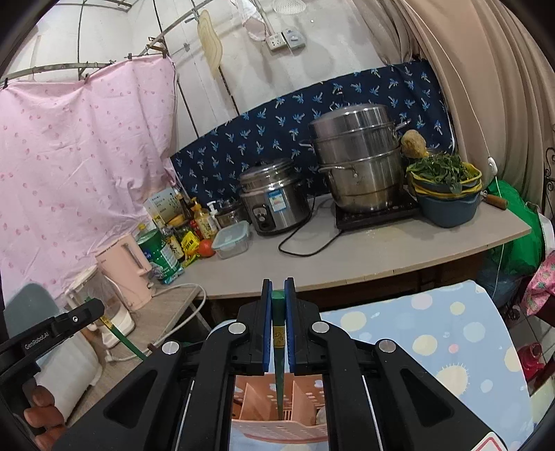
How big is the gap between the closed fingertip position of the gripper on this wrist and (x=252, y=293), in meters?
0.465

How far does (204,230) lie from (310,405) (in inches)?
35.97

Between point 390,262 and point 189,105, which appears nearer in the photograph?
point 390,262

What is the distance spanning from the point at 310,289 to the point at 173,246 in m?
0.682

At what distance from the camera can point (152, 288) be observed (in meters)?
0.681

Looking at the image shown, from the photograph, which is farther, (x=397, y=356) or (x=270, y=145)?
(x=270, y=145)

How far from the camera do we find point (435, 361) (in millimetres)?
233

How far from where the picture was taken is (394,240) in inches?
21.10

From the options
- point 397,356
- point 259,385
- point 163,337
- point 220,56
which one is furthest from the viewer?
point 220,56

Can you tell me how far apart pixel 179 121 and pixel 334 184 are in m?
1.033

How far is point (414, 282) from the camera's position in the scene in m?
0.575

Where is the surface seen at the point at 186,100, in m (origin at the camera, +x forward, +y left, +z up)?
(1.014, 0.548, 0.787)

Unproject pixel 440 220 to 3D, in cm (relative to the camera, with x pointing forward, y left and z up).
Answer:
(47.8, -45.2, 3.6)

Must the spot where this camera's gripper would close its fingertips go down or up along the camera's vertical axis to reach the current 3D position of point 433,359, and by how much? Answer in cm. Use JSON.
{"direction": "down", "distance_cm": 17.3}

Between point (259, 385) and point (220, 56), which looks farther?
point (220, 56)

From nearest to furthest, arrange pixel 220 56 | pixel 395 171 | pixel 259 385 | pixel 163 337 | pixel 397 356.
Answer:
pixel 397 356, pixel 259 385, pixel 163 337, pixel 395 171, pixel 220 56

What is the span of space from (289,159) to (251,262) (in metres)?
0.412

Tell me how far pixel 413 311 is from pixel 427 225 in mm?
310

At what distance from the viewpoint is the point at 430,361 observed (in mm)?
240

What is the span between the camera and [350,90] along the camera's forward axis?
0.747m

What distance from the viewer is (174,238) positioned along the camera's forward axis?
36.75 inches

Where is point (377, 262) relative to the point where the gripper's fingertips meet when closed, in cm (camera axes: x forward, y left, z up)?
(36.2, -24.2, -3.6)

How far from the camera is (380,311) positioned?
392 mm

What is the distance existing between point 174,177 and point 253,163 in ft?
1.676

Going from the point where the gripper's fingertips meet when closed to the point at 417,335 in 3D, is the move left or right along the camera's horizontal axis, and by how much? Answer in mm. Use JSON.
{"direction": "right", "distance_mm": 250}

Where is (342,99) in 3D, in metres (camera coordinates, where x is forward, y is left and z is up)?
(0.775, -0.276, 0.582)

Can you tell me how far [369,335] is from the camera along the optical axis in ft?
1.155
